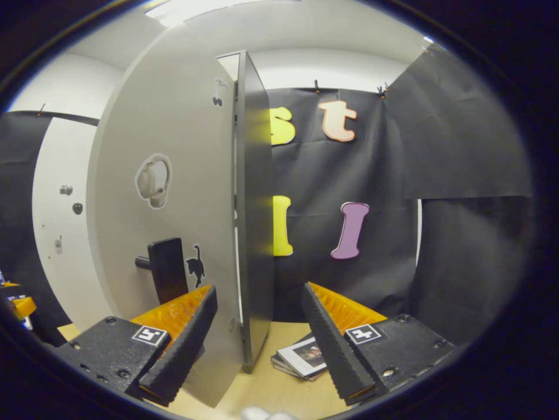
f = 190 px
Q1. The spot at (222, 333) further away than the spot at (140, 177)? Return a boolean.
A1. true

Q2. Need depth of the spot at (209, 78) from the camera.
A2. 20.5 centimetres

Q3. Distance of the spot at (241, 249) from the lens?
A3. 31.6 centimetres

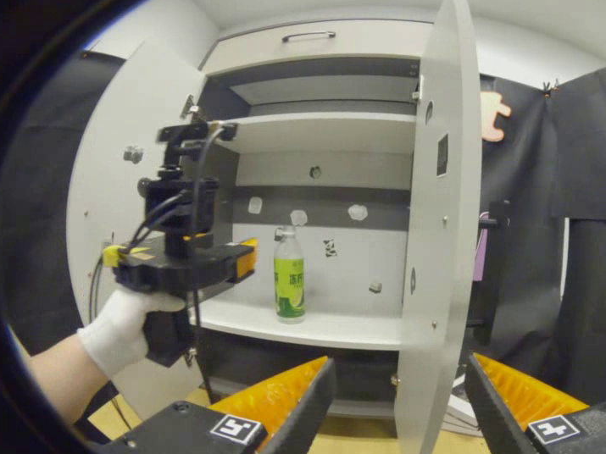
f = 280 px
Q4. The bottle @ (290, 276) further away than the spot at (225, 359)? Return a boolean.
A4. false

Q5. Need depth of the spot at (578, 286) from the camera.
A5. 54.4 centimetres

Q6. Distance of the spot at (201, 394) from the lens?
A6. 65.8 centimetres

